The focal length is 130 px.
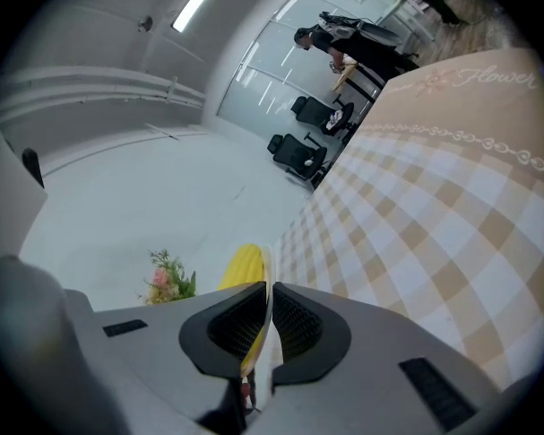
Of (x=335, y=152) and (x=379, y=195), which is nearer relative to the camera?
(x=379, y=195)

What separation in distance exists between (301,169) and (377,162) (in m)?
1.993

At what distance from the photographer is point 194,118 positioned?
215.2 cm

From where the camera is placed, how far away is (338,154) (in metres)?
2.118

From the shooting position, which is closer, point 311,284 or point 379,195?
point 379,195

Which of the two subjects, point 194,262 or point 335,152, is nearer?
point 194,262

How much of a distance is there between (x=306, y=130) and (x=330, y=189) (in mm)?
2287

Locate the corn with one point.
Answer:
(240, 268)

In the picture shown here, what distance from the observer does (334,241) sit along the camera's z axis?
0.269 m

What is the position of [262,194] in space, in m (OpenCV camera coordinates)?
(-0.087, -0.205, 1.176)

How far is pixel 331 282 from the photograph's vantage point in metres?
0.224

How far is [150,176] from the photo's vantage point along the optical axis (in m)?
0.658

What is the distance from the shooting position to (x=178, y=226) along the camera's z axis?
54.5 centimetres

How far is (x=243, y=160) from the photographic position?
5.371 feet

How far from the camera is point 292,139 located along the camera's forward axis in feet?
6.557

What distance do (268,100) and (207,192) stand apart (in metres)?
2.202

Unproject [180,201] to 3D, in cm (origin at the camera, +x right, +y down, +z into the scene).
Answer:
(-50.1, -8.8, 65.8)

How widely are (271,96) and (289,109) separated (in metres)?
0.413
